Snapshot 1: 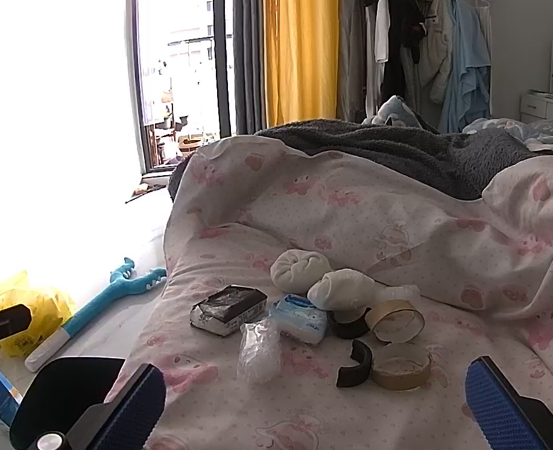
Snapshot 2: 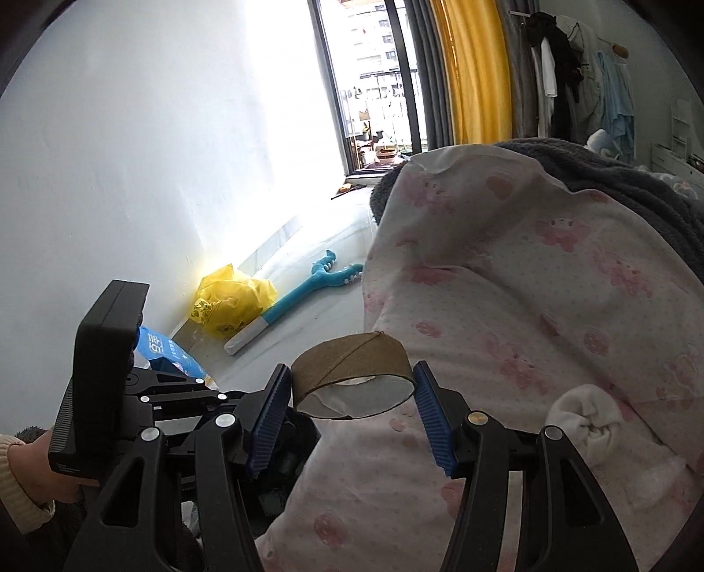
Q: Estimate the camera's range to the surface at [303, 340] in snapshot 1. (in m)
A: I'd estimate 0.341 m.
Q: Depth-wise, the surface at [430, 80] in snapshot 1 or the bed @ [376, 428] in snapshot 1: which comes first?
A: the bed @ [376, 428] in snapshot 1
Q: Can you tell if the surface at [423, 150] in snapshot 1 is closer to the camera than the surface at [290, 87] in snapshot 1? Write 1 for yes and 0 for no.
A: 1
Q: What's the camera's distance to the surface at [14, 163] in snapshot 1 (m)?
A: That's 1.175 m.
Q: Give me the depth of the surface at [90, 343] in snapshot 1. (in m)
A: Roughly 1.026 m.
